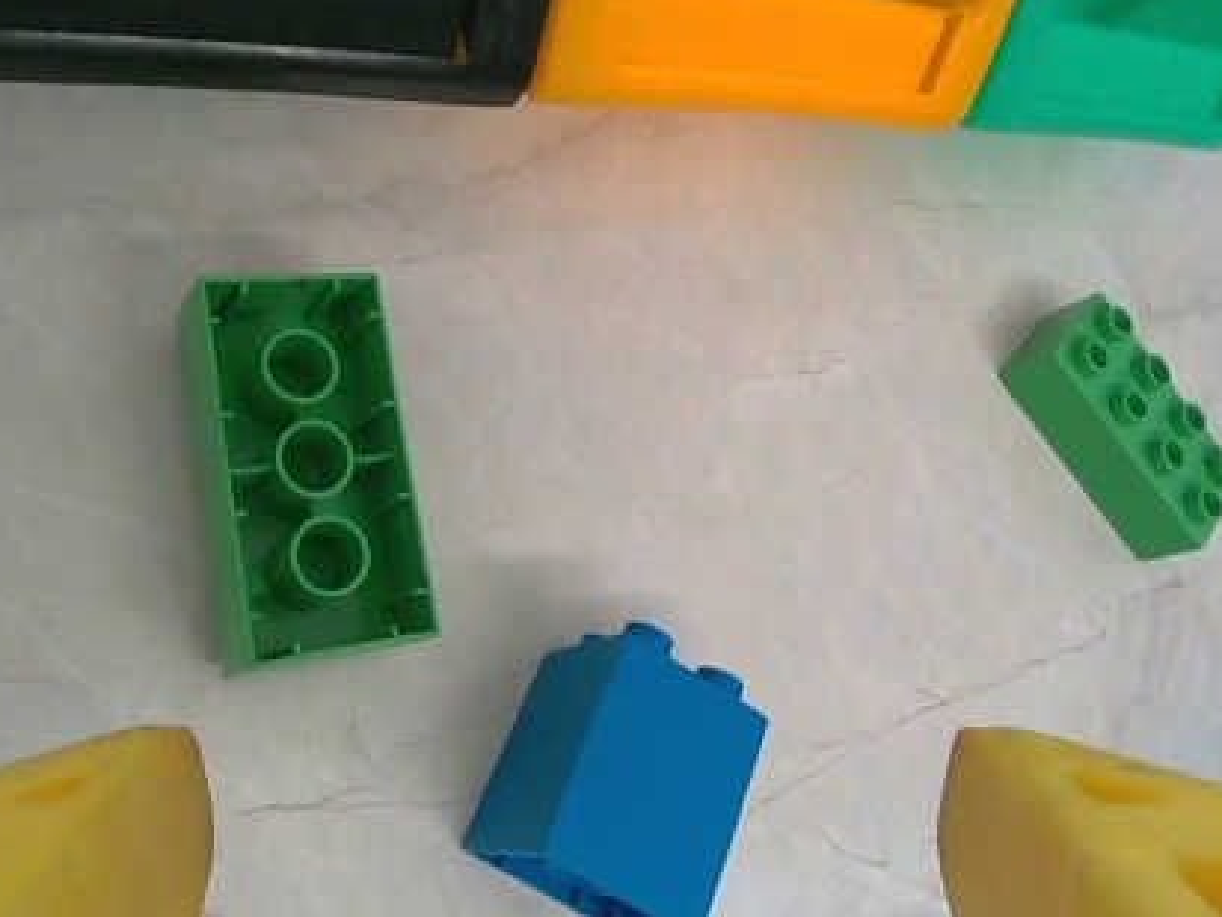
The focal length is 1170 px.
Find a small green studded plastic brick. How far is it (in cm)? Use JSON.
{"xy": [1095, 393], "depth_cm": 29.3}
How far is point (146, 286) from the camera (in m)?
0.21
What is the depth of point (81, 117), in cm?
21.4
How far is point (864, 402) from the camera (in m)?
0.28
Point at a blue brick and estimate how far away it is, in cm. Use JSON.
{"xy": [627, 764], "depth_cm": 18.8}
